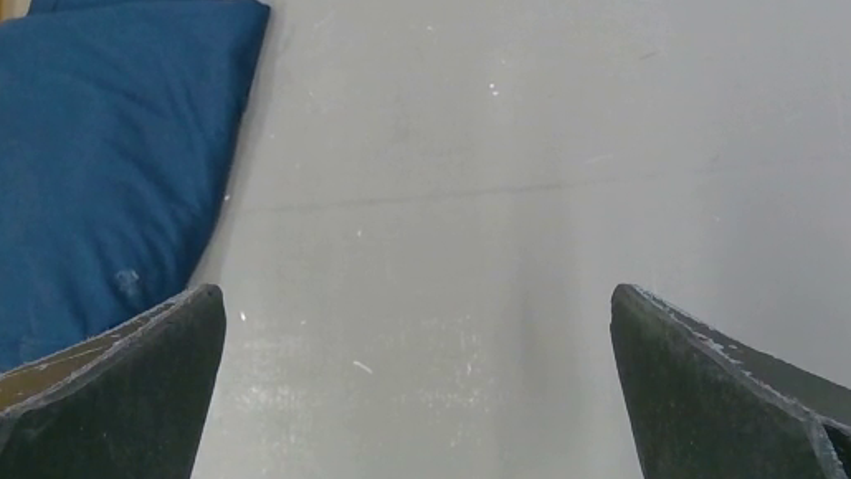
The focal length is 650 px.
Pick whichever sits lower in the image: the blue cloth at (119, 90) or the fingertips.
the fingertips
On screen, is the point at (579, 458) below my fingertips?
yes
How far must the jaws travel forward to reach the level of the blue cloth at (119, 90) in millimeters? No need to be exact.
221 mm
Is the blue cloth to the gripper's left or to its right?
left
